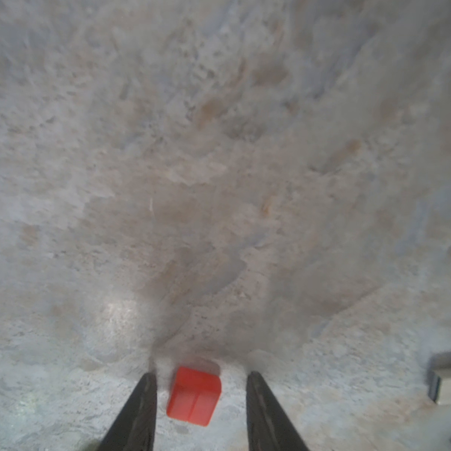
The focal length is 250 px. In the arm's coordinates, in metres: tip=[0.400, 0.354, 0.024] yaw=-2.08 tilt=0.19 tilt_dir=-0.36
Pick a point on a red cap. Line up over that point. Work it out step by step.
Red cap: pixel (194, 394)
Going straight down, the gripper lands at: (202, 383)
Gap right in the picture ≈ -0.003 m
Gap up in the picture ≈ -0.001 m
Picture right, in the arm's axes = (cos(yaw), sin(yaw)) = (cos(-2.08), sin(-2.08)) = (-0.487, -0.873)
Picture up, in the arm's axes = (-sin(yaw), cos(yaw)) = (0.873, -0.487)
Move = gap right × picture right + gap up × picture up = -0.003 × (-0.487, -0.873) + (-0.001) × (0.873, -0.487) = (0.001, 0.003) m
New position = tip + move = (0.400, 0.354) + (0.001, 0.003) = (0.401, 0.357) m
Distance to move = √(0.001² + 0.003²) = 0.003 m
Lined up before moving (within 0.02 m)? 0.003 < 0.02, so yes
